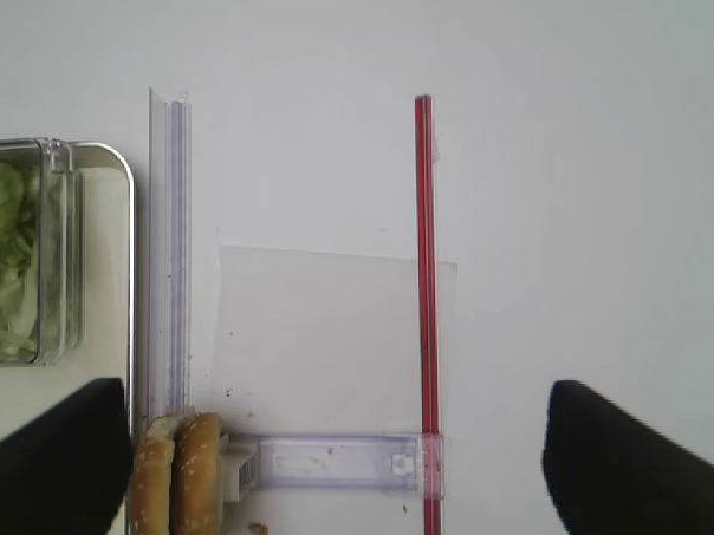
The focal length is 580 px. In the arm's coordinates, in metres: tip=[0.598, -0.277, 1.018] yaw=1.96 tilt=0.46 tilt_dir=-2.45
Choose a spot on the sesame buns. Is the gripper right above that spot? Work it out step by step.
Sesame buns: pixel (180, 489)
Spot straight below the gripper: (392, 342)
Offset right in the image ≈ -0.104 m
Offset up in the image ≈ -0.072 m
Image right, in the arm's axes = (cos(yaw), sin(yaw)) = (cos(1.96), sin(1.96)) = (-0.379, 0.925)
Image up, in the arm's axes = (-sin(yaw), cos(yaw)) = (-0.925, -0.379)
Move = offset right × image right + offset up × image up = -0.104 × (-0.379, 0.925) + (-0.072) × (-0.925, -0.379) = (0.106, -0.069) m
Goal = tip + move = (0.598, -0.277) + (0.106, -0.069) = (0.704, -0.346) m
Length of the move = √(0.106² + (-0.069)²) = 0.126 m
Lined up (within 0.02 m)? 0.126 ≥ 0.02, so no
